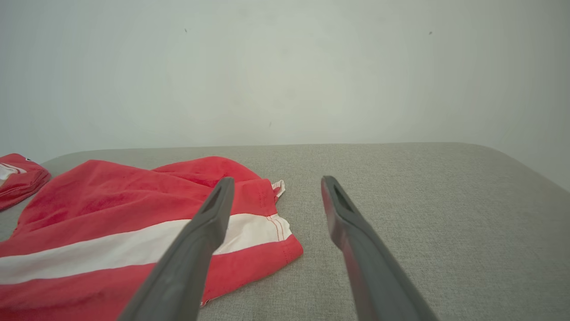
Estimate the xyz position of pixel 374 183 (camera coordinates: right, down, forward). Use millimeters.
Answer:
(125, 9, 301)

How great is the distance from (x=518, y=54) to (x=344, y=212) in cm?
68.4

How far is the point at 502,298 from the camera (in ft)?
0.535

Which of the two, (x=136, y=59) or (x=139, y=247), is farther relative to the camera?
(x=136, y=59)

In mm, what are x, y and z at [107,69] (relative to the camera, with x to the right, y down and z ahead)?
(-491, -298, 582)

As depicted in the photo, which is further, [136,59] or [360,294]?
[136,59]

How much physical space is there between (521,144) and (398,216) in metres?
0.585

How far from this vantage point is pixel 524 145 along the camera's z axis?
53.6cm

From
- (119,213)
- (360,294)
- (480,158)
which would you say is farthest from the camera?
(480,158)

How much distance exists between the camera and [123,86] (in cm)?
59.9

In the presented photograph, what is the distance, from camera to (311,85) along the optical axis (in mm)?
542

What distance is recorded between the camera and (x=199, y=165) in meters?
0.313

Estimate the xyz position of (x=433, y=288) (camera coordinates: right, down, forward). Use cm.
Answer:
(12.4, 9.2, 17.6)

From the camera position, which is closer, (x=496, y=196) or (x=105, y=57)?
(x=496, y=196)

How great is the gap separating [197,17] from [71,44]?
38.3cm

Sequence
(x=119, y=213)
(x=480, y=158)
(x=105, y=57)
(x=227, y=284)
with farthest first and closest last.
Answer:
(x=105, y=57), (x=480, y=158), (x=119, y=213), (x=227, y=284)

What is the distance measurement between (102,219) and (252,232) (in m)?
0.145

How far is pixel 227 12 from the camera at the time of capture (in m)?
0.489

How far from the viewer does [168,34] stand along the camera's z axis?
1.720 feet

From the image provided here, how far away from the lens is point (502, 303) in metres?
0.161

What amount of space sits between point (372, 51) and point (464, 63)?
0.699ft

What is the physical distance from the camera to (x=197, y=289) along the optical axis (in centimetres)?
6.9

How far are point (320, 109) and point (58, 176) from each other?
516 millimetres
